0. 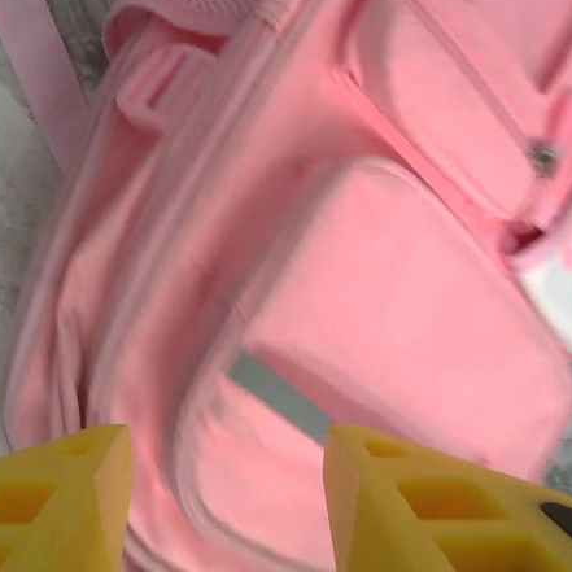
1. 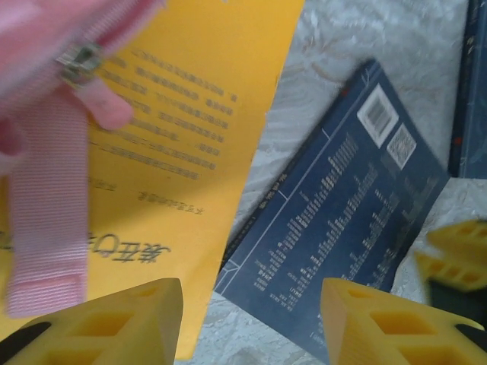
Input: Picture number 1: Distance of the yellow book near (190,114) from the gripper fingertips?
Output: ~9 cm
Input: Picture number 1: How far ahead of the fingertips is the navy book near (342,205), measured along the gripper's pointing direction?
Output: ~11 cm
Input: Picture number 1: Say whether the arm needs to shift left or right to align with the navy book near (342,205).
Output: Right
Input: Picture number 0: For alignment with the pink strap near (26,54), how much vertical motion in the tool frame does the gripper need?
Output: Up by 6 cm
